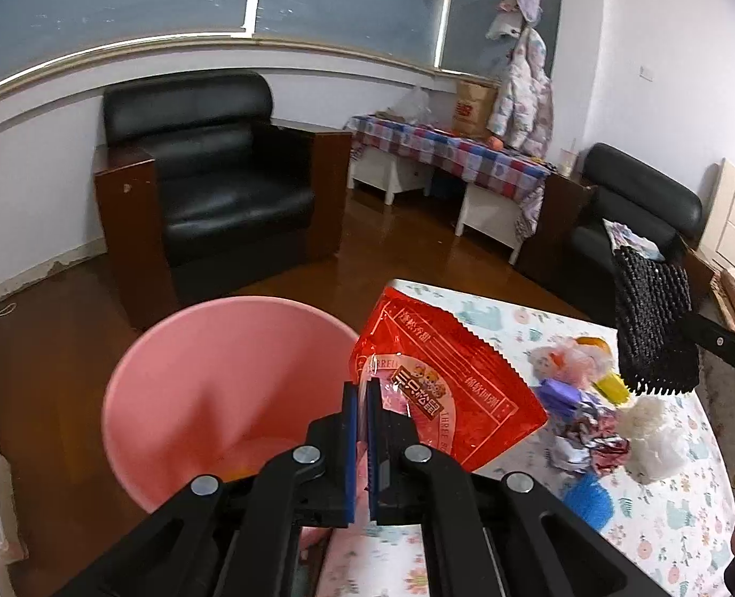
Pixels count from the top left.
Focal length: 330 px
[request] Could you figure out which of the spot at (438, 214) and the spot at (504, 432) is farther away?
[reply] The spot at (438, 214) is the farther one.
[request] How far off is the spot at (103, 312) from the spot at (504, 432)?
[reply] roughly 131 centimeters
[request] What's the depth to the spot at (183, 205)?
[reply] The camera is 90 centimeters from the spot at (183, 205).
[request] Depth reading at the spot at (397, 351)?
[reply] Somewhere near 14 centimeters.
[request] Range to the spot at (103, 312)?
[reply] Depth: 92 centimeters.
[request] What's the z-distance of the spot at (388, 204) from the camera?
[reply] Its depth is about 203 centimeters.
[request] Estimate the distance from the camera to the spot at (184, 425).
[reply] Close to 29 centimeters.
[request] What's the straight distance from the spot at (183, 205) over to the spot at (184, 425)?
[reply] Approximately 85 centimeters.
